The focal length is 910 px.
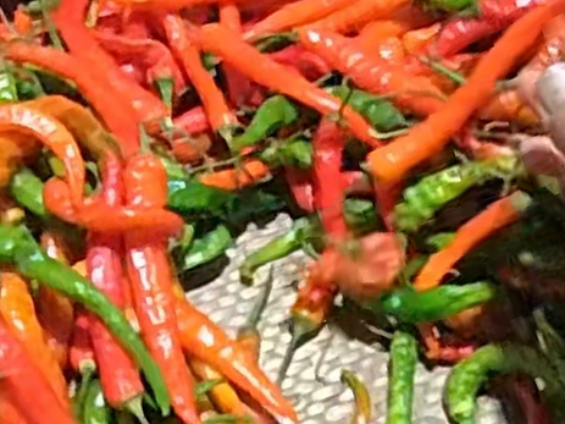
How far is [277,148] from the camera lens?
16.83 inches

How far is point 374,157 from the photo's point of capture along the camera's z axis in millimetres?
404

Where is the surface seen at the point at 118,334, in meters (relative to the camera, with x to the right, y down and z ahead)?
(-0.061, 0.046, 0.340)

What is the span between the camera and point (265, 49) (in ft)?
1.522

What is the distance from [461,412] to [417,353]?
31 mm

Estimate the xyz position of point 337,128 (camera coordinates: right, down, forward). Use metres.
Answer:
(0.025, -0.038, 0.417)

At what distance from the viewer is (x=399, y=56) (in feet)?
1.485

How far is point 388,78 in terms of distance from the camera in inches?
17.01

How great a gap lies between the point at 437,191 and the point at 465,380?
8.3 centimetres

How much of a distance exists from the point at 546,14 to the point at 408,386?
16.4 centimetres

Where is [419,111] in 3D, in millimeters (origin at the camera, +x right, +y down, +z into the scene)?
(63, -46, 421)

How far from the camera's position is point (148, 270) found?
1.180 feet

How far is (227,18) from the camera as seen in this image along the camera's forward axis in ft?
1.616

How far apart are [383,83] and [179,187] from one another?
11.0cm

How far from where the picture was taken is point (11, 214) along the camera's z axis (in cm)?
37.1

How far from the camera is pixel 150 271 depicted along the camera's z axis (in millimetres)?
360
